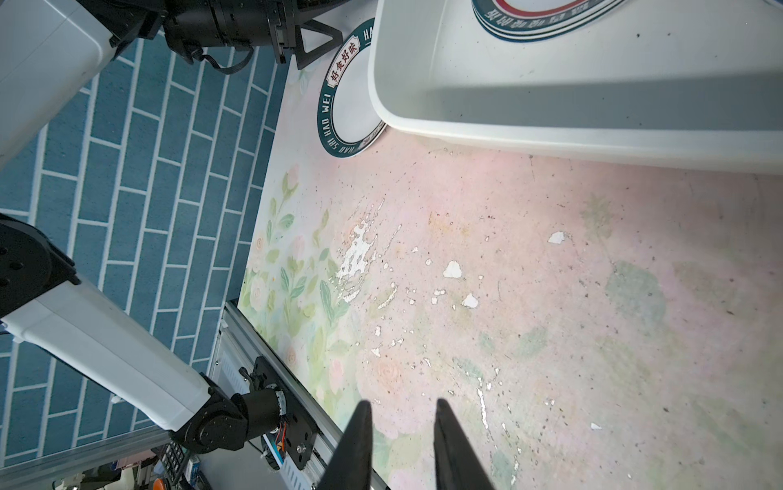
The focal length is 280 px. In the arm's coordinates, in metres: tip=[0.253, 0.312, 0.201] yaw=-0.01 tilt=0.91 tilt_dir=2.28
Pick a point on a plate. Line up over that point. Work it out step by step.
Plate: pixel (352, 125)
Where the gripper would land: (535, 347)
Error right in the image ≈ -0.229 m
Error up in the image ≈ 0.283 m
Image right, in the arm's axes = (cos(yaw), sin(yaw)) = (cos(-0.01), sin(-0.01)) = (1.000, -0.010)
Image up, in the arm's axes = (-sin(yaw), cos(yaw)) = (0.010, 1.000)
Move = error right × image right + error up × image up = -0.229 × (1.000, -0.010) + 0.283 × (0.010, 1.000) = (-0.226, 0.285) m
Target = tip + move = (0.253, 0.312) + (-0.226, 0.285) = (0.027, 0.597) m
Distance to move = √((-0.226)² + 0.285²) = 0.364 m
Lined up already (within 0.02 m)? 0.364 ≥ 0.02, so no
